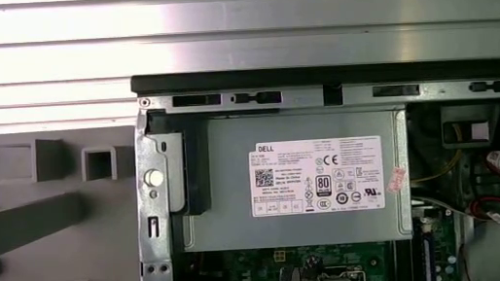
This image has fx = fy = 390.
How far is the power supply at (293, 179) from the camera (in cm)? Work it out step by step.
Real span ~ 7.6 cm
Edge pixels: (290, 114), (298, 245)
Span in pixels = sqrt((298 - 290)**2 + (245 - 114)**2) = 131 px
Distance from the camera = focal length * real span / span in pixels = 390 * 7.6 / 131 = 22.6 cm
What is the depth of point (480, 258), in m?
0.372
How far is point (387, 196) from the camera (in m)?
0.224
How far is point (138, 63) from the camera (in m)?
0.380
